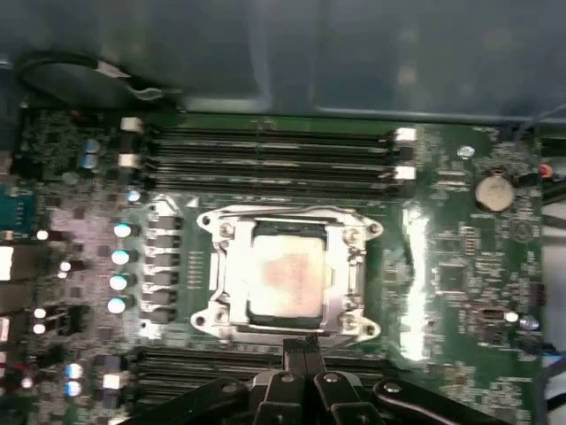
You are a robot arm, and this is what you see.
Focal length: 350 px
Is the spot at (126, 276) further away from the camera than the spot at (302, 353)?
Options: Yes | No
Answer: Yes
How far into the scene is the spot at (134, 24), counting from the camera?
Options: 0.26 m | 0.03 m | 0.06 m | 0.13 m
Answer: 0.13 m
In this image, which is closer: the spot at (326, 293) or the spot at (390, 391)?
Options: the spot at (390, 391) | the spot at (326, 293)
Answer: the spot at (390, 391)
Which is nearer to the camera, would you say: the spot at (433, 28) or the spot at (38, 259)?
Options: the spot at (38, 259) | the spot at (433, 28)
Answer: the spot at (433, 28)
